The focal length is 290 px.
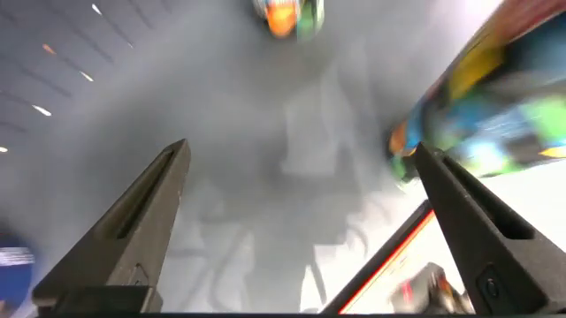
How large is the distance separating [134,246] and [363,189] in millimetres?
200

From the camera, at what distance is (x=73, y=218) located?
266 mm

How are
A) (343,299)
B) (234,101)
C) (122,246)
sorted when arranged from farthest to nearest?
1. (234,101)
2. (343,299)
3. (122,246)

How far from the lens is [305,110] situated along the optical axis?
10.72 inches

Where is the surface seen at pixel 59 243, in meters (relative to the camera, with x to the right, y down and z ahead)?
(-0.204, 0.072, 0.260)

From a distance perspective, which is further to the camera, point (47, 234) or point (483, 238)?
point (47, 234)

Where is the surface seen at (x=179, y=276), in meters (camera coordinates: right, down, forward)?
(-0.088, 0.094, 0.242)

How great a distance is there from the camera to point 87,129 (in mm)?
291

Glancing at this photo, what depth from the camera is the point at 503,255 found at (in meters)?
0.074

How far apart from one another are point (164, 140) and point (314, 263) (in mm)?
178

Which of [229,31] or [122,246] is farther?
[229,31]

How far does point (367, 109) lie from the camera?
264 mm

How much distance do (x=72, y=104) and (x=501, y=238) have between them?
1.141 feet

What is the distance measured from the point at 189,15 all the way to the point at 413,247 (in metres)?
0.312

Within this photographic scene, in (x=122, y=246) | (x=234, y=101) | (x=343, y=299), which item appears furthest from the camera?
(x=234, y=101)

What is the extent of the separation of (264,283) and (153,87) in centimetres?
21.9

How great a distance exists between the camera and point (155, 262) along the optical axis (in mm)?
92

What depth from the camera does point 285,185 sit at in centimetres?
25.5

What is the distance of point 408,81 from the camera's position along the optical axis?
0.869ft

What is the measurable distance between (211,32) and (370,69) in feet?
0.553

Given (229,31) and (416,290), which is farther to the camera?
(229,31)

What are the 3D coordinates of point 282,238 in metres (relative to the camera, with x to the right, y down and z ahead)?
(-0.002, 0.062, 0.242)

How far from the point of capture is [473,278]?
87 millimetres
